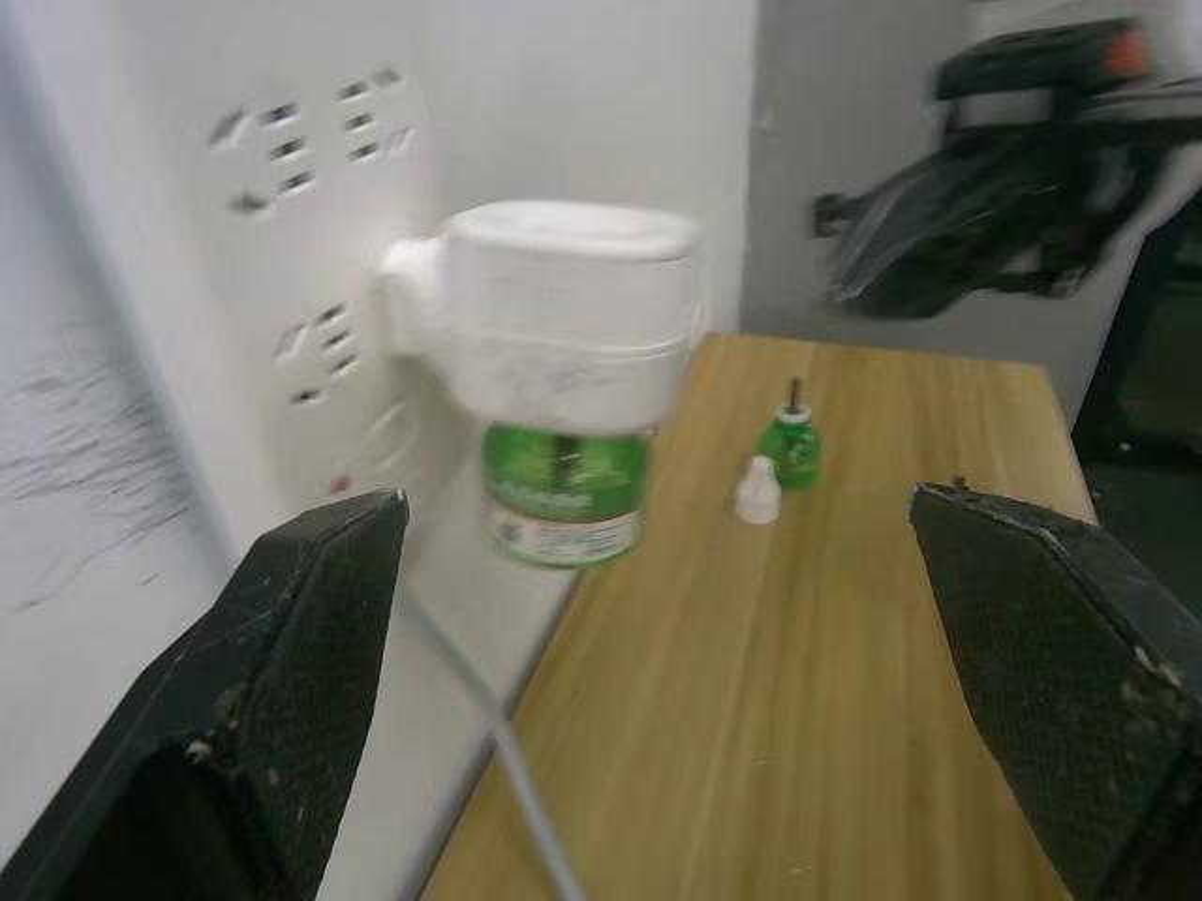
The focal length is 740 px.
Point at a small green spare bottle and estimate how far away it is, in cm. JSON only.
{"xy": [791, 447], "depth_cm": 48.3}
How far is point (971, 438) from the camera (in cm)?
52.8
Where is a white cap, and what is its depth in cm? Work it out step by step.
Location: (757, 494)
Opposite edges: (757, 455), (757, 524)
Span in the image = 524 - 455 = 69 px
Actual span ≈ 4.3 cm
Distance = focal length · actual span / span in the image = 740 · 4.3 / 69 = 46.1 cm
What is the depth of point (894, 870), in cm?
29.2
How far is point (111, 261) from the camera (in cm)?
13.3
